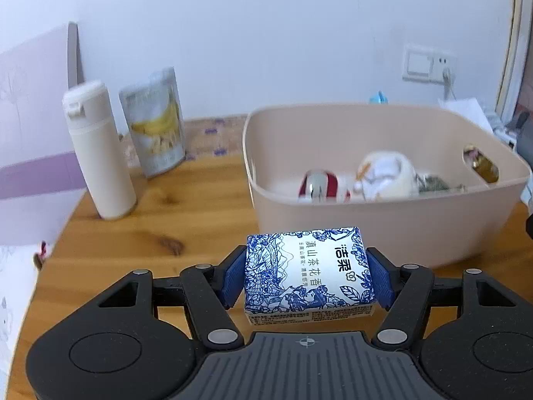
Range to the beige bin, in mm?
~226mm
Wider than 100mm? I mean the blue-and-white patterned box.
no
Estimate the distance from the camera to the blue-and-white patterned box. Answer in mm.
~124mm
